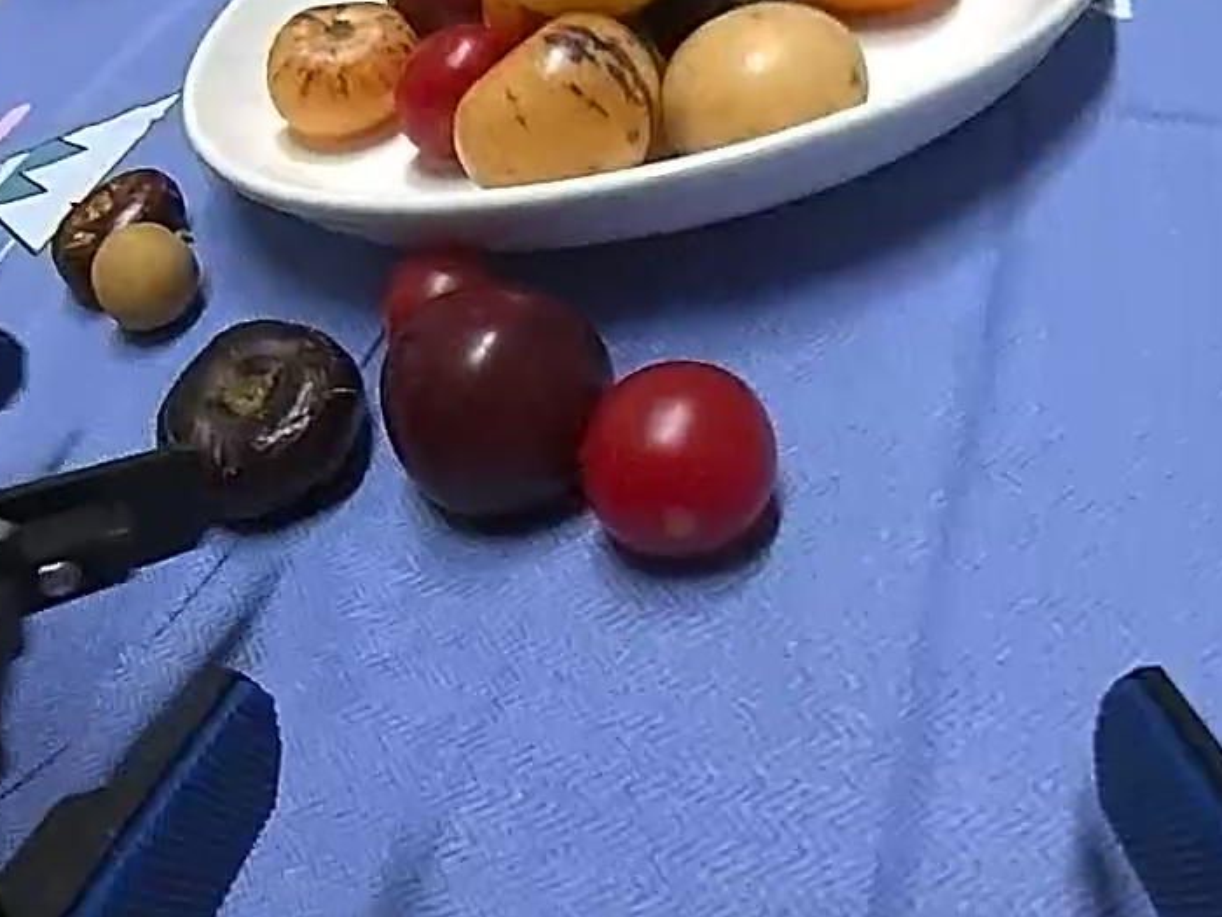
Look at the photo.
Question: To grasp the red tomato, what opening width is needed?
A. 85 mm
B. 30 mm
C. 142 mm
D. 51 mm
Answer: B. 30 mm

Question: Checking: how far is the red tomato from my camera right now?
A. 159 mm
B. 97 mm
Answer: A. 159 mm

